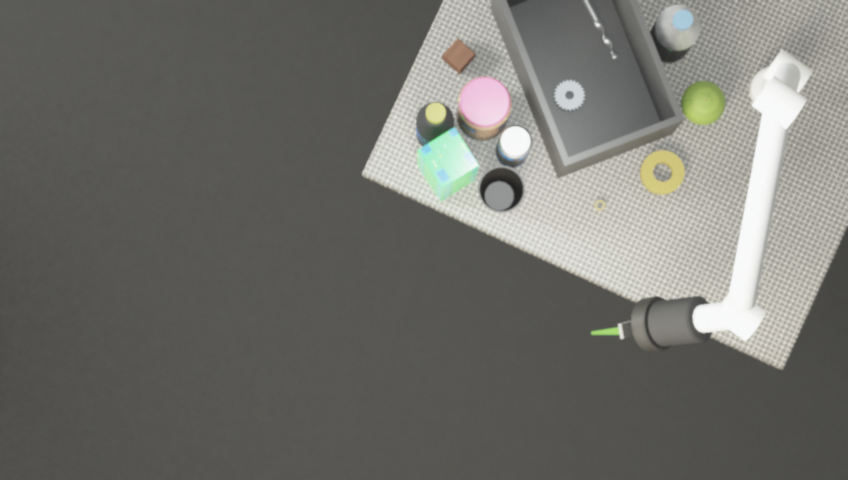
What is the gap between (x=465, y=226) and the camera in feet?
14.178

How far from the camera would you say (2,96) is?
4.340 m

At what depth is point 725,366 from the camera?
14.106 ft

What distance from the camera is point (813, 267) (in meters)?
3.564

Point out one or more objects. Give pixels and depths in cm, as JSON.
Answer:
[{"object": "bottle", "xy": [433, 122], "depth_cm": 335.5}]

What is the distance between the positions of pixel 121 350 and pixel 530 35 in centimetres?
117.6

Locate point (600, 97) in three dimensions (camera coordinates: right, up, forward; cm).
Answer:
(28.7, 23.2, 358.4)

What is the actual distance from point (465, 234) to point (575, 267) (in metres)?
0.777

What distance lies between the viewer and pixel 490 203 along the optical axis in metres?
3.567

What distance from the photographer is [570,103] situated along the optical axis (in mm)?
3565

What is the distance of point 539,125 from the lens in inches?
139.35

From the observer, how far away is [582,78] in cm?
358.6

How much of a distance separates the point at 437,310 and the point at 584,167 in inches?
32.37

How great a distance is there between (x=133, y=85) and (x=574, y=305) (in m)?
0.969

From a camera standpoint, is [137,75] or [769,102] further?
[137,75]

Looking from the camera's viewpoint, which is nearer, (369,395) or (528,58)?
(528,58)

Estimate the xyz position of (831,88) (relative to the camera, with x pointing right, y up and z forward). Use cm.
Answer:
(66.4, 24.7, 359.0)

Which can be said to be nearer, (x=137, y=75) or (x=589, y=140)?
(x=589, y=140)
